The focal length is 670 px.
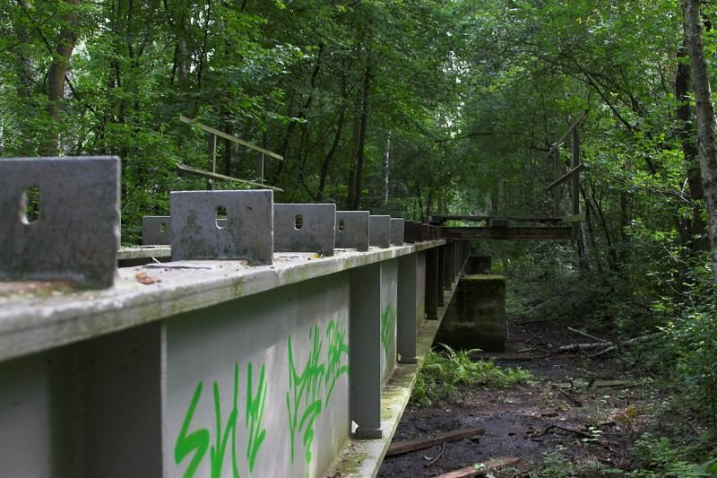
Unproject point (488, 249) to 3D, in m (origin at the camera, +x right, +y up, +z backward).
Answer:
(7.34, -0.61, -37.53)

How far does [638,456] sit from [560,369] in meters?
7.20

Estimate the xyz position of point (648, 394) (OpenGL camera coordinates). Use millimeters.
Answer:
(5081, -2717, -11680)

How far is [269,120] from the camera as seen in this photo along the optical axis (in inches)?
646

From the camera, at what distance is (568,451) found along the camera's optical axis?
29.6 ft

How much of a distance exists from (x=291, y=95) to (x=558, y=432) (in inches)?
455

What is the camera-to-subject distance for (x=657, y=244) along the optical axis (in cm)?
1638

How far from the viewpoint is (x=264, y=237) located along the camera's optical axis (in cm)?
217

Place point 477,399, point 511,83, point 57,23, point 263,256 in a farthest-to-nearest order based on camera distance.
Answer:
point 511,83
point 477,399
point 57,23
point 263,256

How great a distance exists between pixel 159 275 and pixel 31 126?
31.8 ft

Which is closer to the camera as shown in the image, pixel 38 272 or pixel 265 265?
pixel 38 272

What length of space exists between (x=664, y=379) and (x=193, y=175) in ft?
30.3

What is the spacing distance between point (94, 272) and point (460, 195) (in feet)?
160

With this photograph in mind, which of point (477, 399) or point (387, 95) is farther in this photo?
point (387, 95)

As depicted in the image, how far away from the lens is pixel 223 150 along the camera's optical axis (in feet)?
54.9

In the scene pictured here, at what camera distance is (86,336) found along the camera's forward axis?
1120 millimetres

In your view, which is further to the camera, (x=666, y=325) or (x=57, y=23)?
(x=666, y=325)

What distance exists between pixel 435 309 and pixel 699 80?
5231 millimetres

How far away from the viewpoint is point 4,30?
11.5m

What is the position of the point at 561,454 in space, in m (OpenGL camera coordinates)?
(2.68, -2.84, -8.81)

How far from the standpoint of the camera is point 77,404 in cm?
154

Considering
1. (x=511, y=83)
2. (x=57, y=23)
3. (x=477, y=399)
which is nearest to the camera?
(x=57, y=23)

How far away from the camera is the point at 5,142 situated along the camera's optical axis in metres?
11.8
